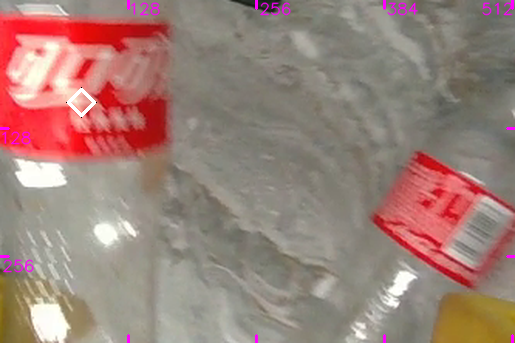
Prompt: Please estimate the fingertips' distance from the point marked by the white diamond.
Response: The point marked by the white diamond is 4.4 inches away.

